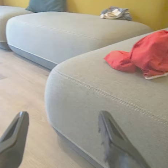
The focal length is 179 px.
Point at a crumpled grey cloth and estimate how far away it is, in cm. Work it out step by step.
Position in the image: (115, 12)
Opposite edges: (101, 12), (130, 14)
Span in the image = √((130 - 101)² + (14 - 12)²) = 29 px
Real span ≈ 19.4 cm
Distance = focal length · real span / span in the image = 179 · 19.4 / 29 = 119.7 cm
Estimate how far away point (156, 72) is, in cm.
44.3
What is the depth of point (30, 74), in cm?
133.8
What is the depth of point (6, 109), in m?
0.97
